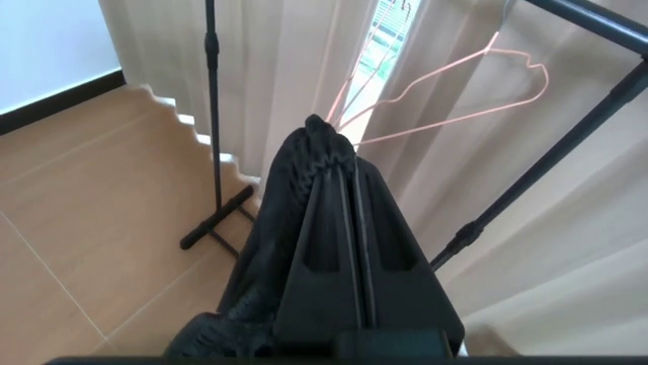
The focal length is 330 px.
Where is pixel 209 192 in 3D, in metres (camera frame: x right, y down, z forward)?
(-0.528, 0.045, 1.577)

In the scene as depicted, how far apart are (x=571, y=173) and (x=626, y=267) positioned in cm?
23.0

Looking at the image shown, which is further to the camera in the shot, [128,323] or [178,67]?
[178,67]

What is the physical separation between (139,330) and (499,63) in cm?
135.1

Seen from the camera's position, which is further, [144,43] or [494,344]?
[144,43]

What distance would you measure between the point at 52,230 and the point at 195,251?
57.1cm

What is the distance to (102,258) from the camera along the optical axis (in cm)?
129.4

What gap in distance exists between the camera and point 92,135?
64.75 inches

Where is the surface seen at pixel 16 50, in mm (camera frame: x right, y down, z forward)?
(-1285, -562, 1390)

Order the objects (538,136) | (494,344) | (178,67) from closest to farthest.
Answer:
1. (538,136)
2. (494,344)
3. (178,67)

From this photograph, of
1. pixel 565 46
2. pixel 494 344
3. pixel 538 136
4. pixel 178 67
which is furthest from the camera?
pixel 178 67

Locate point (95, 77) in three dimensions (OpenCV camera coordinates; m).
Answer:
(-1.183, -0.556, 1.730)

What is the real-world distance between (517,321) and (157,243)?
135.3cm

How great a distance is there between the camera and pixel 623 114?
0.57 m

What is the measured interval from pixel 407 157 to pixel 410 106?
0.15 metres

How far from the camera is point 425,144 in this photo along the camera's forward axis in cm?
81.0

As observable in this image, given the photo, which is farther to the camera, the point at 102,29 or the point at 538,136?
the point at 102,29

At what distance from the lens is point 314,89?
1010mm

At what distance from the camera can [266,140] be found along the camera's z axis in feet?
4.05

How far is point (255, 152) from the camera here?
1445 millimetres

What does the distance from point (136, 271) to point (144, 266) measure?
33 millimetres

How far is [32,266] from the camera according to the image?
1226mm

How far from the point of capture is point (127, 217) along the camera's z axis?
1.42m
